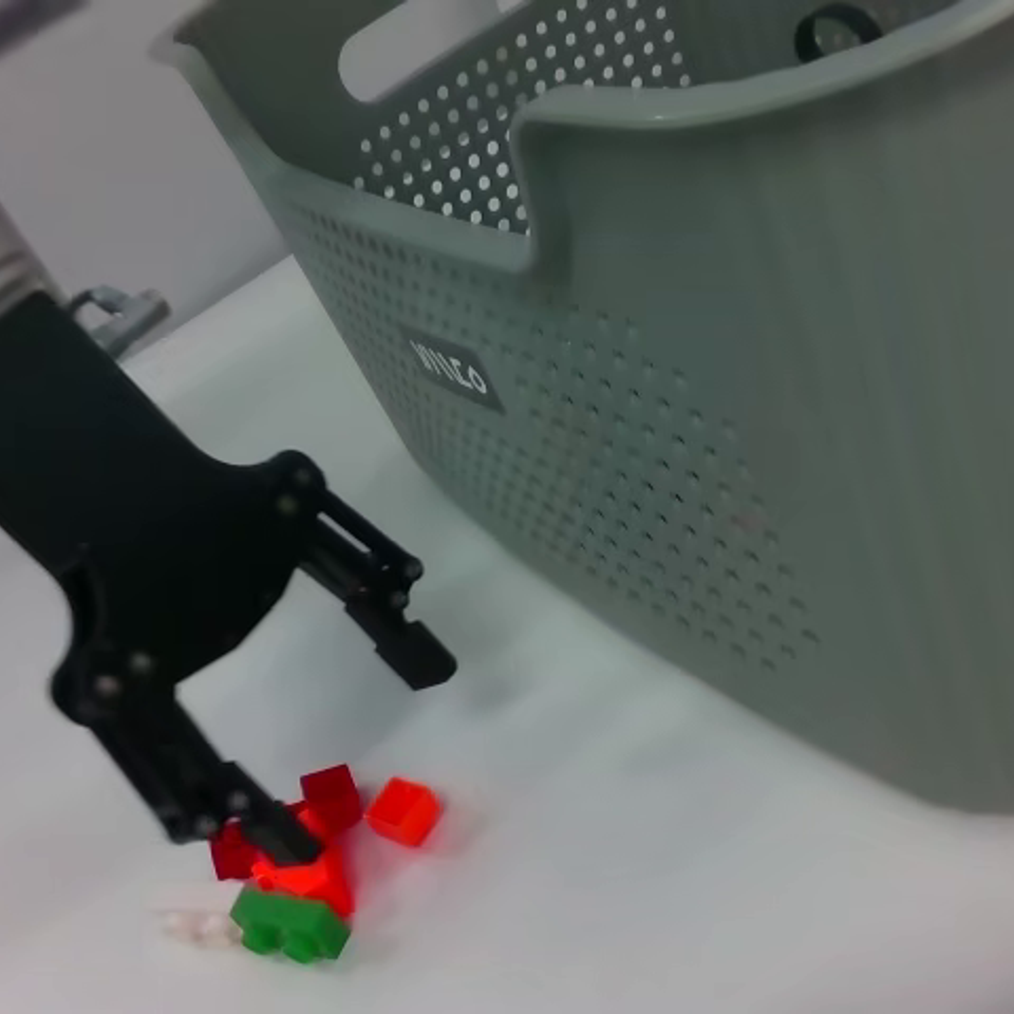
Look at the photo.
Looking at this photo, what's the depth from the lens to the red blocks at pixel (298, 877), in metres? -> Depth: 0.369 metres.
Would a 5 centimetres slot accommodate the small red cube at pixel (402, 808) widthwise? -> yes
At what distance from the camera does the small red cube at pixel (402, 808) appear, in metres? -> Somewhere near 0.373 metres.
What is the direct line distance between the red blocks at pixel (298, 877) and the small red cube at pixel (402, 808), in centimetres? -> Roughly 3.5 centimetres.
